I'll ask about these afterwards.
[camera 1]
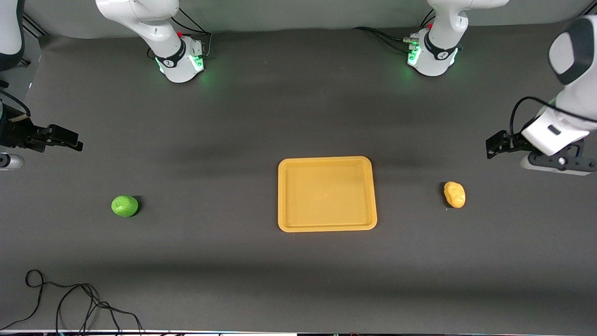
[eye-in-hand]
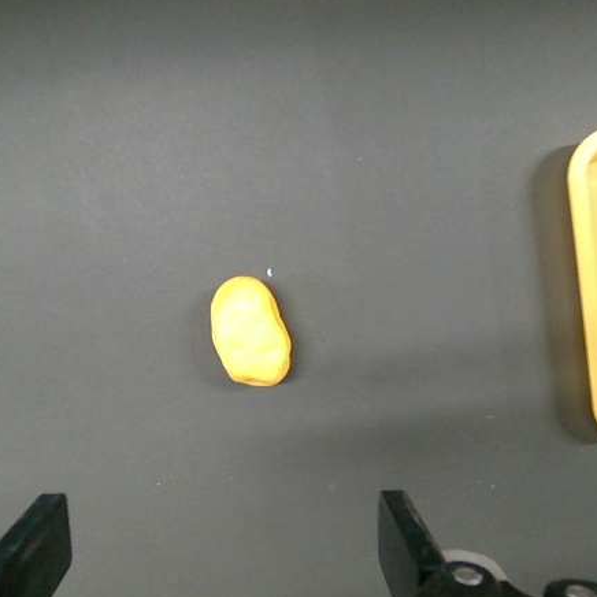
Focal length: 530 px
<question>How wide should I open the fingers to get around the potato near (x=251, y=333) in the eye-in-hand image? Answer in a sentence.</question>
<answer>The real-world width of the potato near (x=251, y=333) in the eye-in-hand image is close to 0.059 meters.</answer>
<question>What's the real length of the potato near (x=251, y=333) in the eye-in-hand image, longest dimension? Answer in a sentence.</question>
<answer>The length of the potato near (x=251, y=333) in the eye-in-hand image is about 0.092 meters.</answer>
